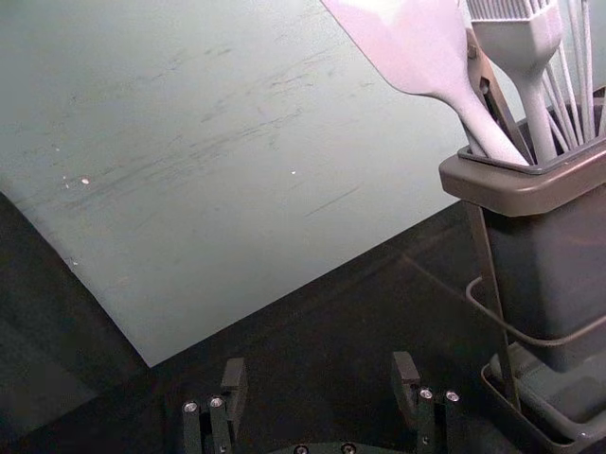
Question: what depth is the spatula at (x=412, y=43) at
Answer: Roughly 16.3 centimeters

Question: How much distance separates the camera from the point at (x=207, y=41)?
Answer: Roughly 60.2 centimeters

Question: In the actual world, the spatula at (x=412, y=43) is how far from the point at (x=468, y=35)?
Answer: Roughly 3.0 centimeters

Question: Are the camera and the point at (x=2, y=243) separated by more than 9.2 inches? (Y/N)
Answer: Y

